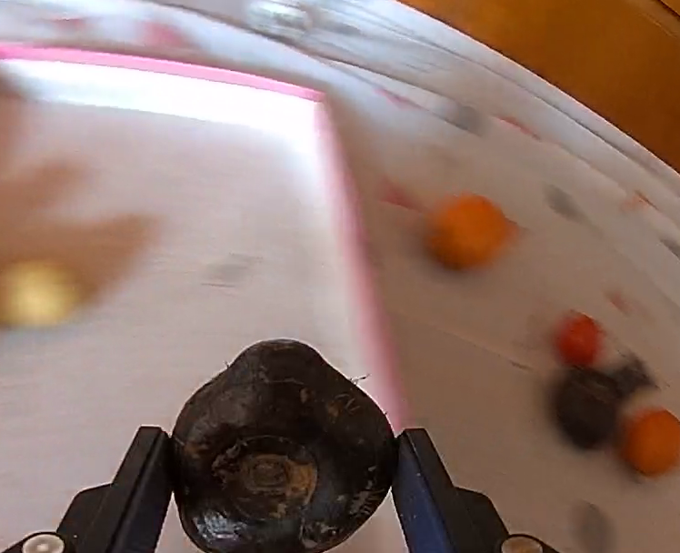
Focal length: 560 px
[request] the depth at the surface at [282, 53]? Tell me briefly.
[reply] Somewhere near 0.347 metres.
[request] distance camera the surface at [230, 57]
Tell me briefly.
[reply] Around 0.333 metres.
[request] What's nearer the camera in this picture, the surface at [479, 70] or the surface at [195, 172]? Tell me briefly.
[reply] The closer one is the surface at [195, 172].
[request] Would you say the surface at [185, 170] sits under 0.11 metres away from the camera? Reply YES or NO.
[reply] NO
